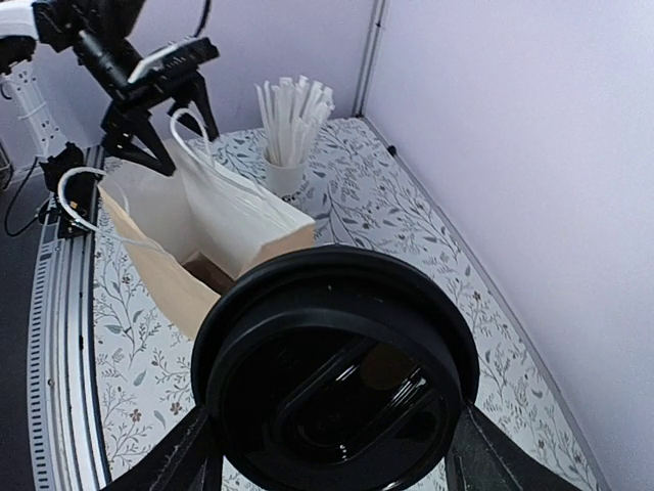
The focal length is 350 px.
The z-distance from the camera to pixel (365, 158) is 0.832 metres.
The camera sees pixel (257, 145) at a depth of 0.813 metres.
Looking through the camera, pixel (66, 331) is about 0.451 metres away.
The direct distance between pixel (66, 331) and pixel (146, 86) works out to 0.425 metres.
